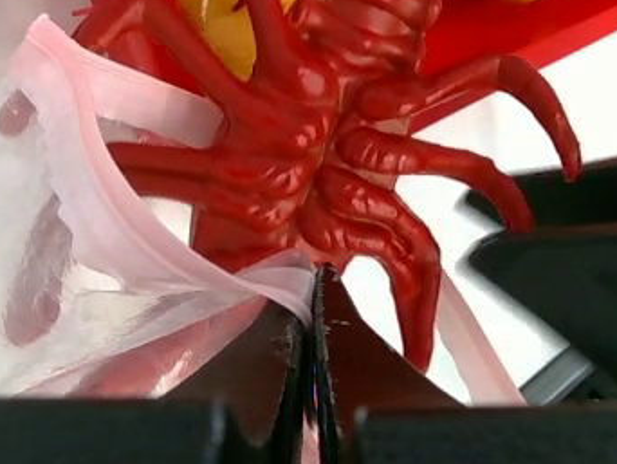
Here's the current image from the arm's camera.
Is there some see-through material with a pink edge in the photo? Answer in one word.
Yes
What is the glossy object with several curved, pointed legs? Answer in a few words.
A toy lobster or similar crustacean
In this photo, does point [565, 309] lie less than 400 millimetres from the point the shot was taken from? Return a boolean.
True
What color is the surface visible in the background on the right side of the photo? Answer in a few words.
White
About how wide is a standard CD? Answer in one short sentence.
A standard CD is about 12 centimeters in diameter.
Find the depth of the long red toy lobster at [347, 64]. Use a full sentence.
The depth of the long red toy lobster at [347, 64] is 170 millimetres.
